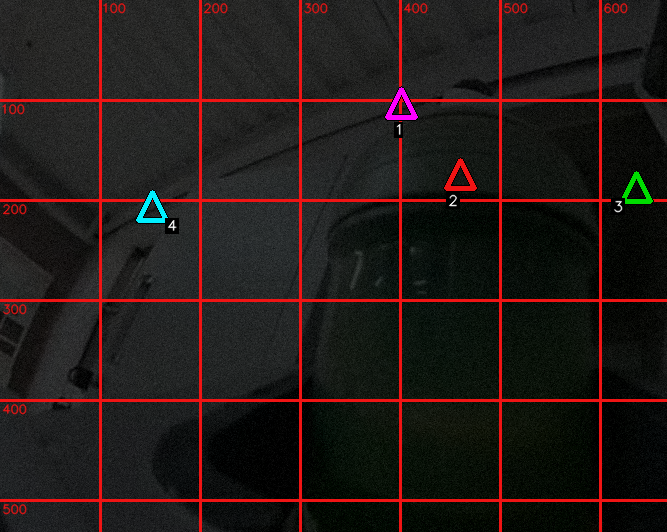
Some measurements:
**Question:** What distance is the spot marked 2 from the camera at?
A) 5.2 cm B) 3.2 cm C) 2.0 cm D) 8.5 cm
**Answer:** A

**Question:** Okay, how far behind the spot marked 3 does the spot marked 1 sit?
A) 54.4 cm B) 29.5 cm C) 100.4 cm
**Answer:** C

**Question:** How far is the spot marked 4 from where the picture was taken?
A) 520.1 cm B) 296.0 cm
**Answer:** B

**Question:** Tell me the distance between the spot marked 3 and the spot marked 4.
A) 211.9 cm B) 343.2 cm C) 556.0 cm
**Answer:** B

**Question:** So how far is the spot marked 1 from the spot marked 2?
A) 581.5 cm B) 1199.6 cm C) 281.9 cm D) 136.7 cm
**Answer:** D

